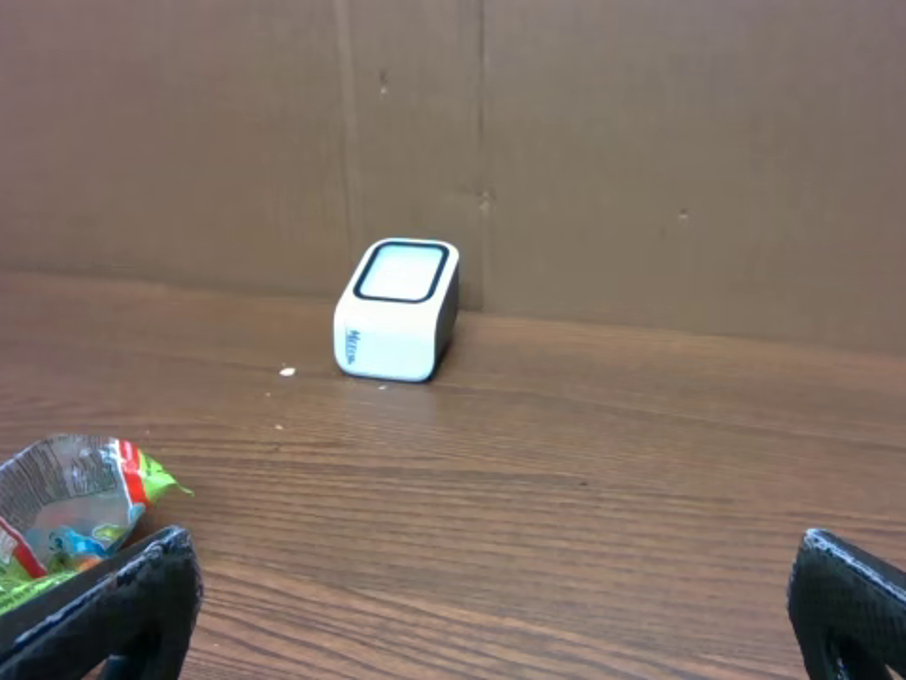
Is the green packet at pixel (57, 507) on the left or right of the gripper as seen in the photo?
left
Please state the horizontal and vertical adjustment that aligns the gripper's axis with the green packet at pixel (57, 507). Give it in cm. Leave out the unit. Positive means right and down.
-22.1, 13.5
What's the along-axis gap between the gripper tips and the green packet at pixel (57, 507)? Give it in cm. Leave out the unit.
17.0
